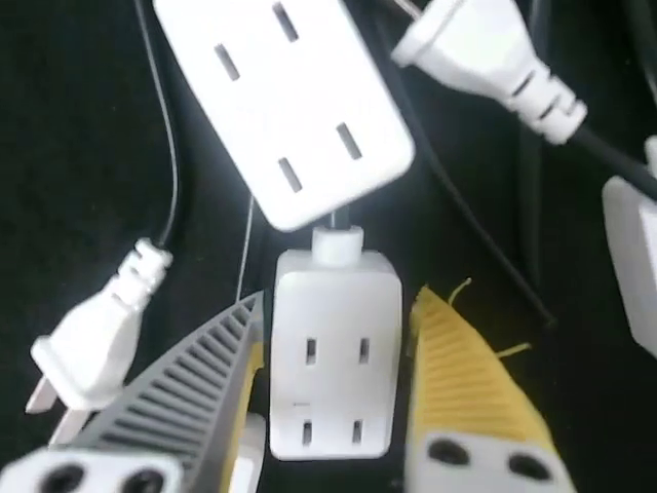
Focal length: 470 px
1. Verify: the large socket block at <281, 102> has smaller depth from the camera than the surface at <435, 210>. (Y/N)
Y
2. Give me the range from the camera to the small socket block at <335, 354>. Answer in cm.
around 9.4 cm
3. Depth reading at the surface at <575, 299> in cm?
around 11.1 cm
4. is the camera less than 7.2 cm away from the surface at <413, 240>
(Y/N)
N
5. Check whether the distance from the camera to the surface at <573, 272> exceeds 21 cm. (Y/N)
N
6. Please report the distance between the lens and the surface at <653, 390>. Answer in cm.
around 12.1 cm
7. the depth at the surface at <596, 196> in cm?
around 10.5 cm
